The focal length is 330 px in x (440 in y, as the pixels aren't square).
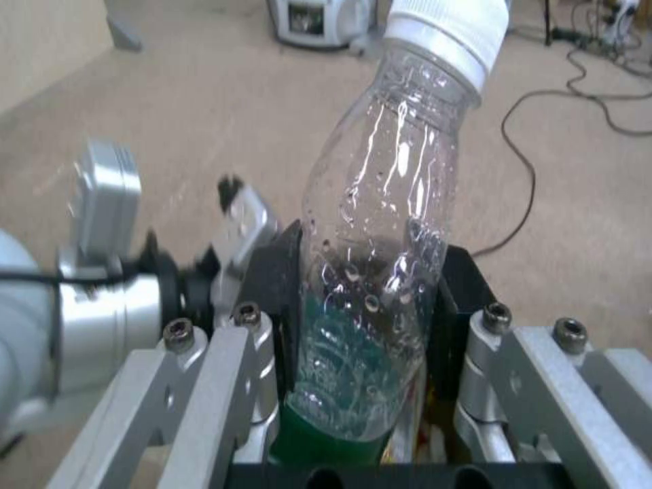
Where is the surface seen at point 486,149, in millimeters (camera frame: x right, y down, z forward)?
(508, -230, 1056)

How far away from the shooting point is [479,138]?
108.6cm

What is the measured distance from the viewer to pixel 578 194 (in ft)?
3.03

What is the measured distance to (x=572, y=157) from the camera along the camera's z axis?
1019 millimetres

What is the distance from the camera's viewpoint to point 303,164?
1.02 metres

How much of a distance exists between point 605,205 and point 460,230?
420 mm

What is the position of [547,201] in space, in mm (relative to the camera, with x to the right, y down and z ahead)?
(608, -90, 912)

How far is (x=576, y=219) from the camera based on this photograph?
87.2 centimetres

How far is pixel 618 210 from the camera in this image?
88.2cm

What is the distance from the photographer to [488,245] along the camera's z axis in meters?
0.83

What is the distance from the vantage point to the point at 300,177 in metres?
0.98

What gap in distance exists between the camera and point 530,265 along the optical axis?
79.3cm

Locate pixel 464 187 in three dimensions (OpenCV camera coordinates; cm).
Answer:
(39.4, -12.4, 95.7)
